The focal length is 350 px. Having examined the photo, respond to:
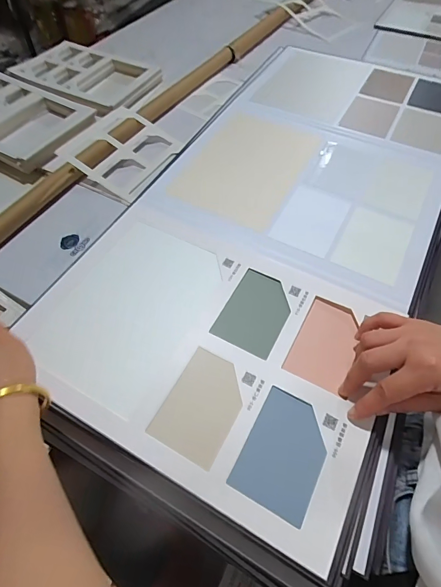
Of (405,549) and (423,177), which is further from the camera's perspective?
(423,177)

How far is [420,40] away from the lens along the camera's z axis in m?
1.334

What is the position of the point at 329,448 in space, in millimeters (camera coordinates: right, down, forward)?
(101, 143, 320)

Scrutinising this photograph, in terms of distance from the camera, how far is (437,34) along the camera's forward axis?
1.364m

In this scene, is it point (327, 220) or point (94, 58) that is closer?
point (327, 220)

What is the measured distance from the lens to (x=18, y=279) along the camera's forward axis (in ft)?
2.268

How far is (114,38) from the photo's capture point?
3.976ft

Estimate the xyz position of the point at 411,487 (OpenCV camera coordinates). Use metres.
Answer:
(0.183, 0.186, 0.333)

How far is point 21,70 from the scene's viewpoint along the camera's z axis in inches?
40.57

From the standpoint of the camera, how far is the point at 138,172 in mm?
885

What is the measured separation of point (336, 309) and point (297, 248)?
0.096 metres

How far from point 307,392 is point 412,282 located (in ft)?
0.649

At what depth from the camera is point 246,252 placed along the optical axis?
0.442 meters

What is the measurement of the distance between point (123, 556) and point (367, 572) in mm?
325

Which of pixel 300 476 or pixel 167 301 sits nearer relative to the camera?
pixel 300 476

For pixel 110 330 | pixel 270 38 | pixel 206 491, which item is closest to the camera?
pixel 206 491

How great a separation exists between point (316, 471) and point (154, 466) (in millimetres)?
145

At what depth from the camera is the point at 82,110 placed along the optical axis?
971mm

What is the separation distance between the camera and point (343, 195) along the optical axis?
1.612 ft

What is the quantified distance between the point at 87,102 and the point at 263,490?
3.455 ft

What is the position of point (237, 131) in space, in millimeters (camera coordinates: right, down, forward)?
(29, -268, 574)

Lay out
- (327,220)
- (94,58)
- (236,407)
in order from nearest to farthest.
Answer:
1. (236,407)
2. (327,220)
3. (94,58)

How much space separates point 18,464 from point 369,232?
450 mm
